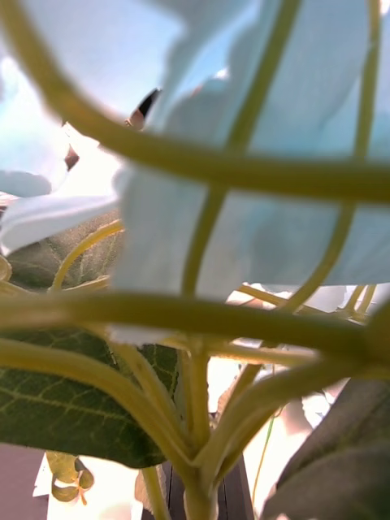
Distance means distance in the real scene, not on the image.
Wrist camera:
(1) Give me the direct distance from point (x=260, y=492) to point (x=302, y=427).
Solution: approximately 91 millimetres
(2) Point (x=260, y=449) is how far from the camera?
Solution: approximately 408 millimetres
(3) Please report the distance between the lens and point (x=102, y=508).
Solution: approximately 434 millimetres
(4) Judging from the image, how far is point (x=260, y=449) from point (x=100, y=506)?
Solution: approximately 237 millimetres
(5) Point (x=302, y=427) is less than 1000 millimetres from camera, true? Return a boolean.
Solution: true
